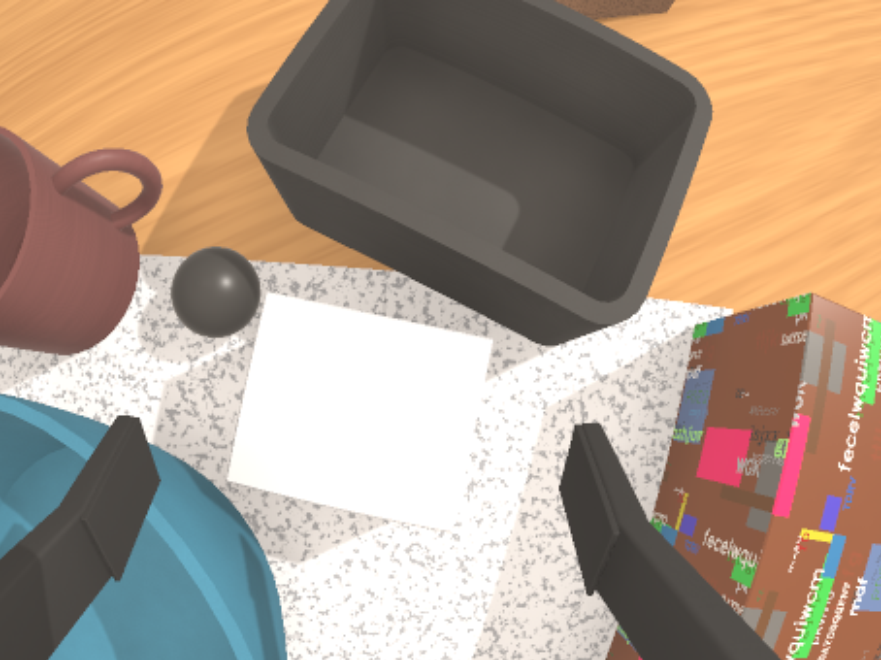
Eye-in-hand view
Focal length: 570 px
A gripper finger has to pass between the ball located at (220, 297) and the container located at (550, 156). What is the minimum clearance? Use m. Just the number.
0.031
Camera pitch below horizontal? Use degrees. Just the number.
82
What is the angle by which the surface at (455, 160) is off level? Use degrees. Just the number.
0
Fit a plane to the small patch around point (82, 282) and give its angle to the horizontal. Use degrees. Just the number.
90
